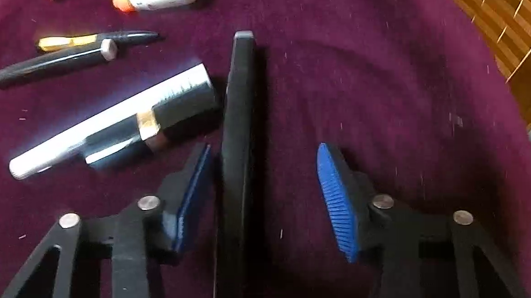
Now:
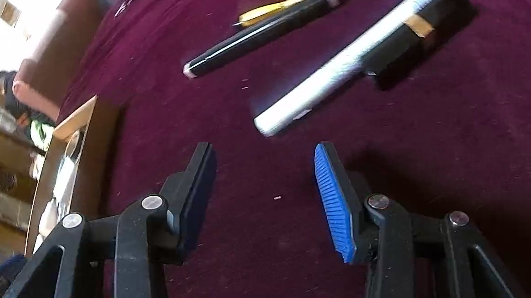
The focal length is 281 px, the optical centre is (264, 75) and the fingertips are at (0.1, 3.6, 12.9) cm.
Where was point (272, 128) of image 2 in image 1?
[22, 174]
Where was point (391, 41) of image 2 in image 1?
[116, 130]
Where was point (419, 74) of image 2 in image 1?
[141, 169]
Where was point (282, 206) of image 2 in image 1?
[25, 243]
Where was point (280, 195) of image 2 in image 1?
[25, 233]
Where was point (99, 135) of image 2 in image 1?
out of view
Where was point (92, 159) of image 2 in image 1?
out of view
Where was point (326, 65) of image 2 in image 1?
[68, 131]
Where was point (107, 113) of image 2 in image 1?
out of view
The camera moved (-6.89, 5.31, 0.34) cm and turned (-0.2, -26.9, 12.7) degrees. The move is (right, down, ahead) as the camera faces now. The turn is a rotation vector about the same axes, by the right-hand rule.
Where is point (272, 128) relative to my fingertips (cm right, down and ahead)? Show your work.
Same point in image 1: (22, 174)
Lens distortion: too large to triangulate
Depth by eye ≈ 16.4 cm
Right of the camera = (x − centre x) × depth ÷ focal length = (272 − 264) × 16.4 ÷ 281 = 0.5 cm
Down from the camera = (y − centre y) × depth ÷ focal length = (128 − 75) × 16.4 ÷ 281 = 3.1 cm
From the fingertips = (right, down, depth) − fingertips = (0.5, 3.1, 16.4) − (0.1, 3.6, 12.9) = (0.4, -0.5, 3.5) cm
If I closed now, would that point be between the fingertips? no
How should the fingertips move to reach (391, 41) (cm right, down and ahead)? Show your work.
Same point in image 1: (116, 130)
Lens distortion: too large to triangulate
Depth by eye ≈ 13.6 cm
Right of the camera ≈ 6.7 cm
Down from the camera ≈ -1.8 cm
From the fingertips = (right, down, depth) − fingertips = (6.7, -1.8, 13.6) − (0.1, 3.6, 12.9) = (6.6, -5.4, 0.7) cm
If I closed now, would that point be between the fingertips? no
